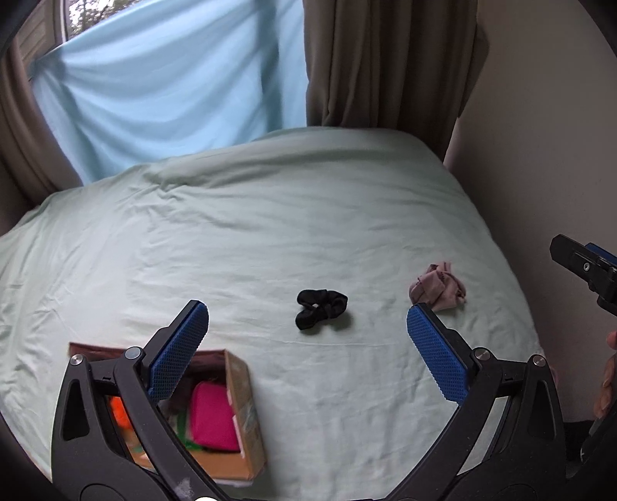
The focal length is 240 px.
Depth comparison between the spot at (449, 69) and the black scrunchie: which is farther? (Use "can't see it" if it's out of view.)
spot at (449, 69)
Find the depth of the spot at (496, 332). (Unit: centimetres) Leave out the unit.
29.8
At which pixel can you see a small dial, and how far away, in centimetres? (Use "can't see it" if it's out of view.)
can't see it
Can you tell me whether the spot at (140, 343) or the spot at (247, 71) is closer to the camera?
spot at (140, 343)
